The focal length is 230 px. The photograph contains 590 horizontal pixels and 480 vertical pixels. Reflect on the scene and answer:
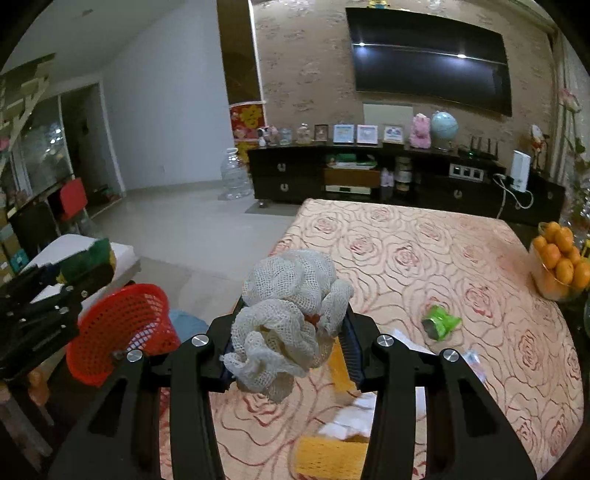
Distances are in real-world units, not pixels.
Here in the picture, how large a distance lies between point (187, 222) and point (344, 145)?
4.159 feet

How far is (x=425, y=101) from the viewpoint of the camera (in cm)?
118.4

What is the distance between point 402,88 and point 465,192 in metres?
0.794

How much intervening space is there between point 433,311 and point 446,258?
0.162m

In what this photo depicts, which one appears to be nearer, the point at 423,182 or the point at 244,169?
the point at 423,182

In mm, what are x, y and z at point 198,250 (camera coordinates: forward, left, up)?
(1278, 562, -38)

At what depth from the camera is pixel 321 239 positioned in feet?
1.609

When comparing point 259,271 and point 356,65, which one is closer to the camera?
point 259,271

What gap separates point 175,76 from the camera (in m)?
1.649

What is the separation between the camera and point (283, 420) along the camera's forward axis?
0.636 ft

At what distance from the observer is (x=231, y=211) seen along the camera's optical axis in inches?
65.82

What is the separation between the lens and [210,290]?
976 millimetres

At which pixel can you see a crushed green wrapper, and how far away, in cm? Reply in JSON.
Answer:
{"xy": [441, 323], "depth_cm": 24.5}

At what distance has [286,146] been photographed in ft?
4.392

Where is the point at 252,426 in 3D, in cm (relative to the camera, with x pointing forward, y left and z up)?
(18.8, 4.5, -20.1)

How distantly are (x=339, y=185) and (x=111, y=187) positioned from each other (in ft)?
12.322

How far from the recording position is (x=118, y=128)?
224.2 centimetres

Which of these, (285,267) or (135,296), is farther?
(135,296)

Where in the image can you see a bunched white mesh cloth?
(291, 314)
